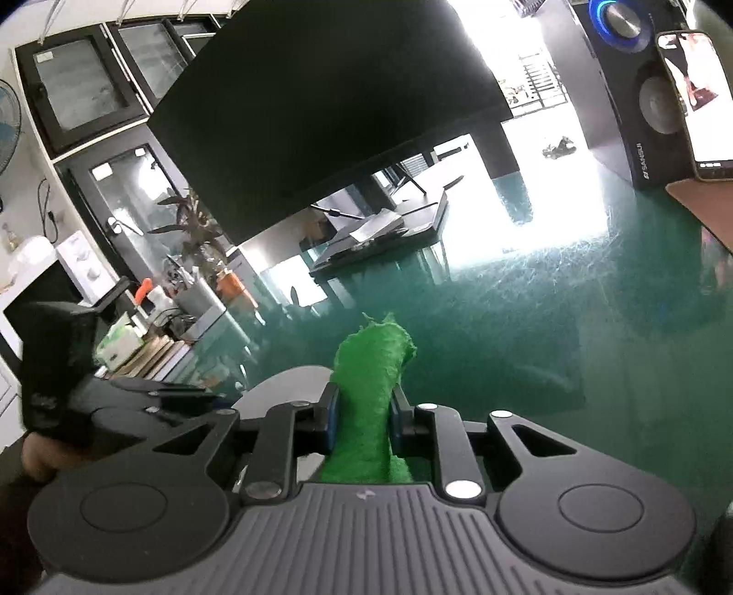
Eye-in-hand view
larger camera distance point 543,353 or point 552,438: point 543,353
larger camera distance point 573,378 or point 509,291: point 509,291
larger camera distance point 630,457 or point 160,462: point 630,457
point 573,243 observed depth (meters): 0.253
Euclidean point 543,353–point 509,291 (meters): 0.077
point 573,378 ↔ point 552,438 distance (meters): 0.112
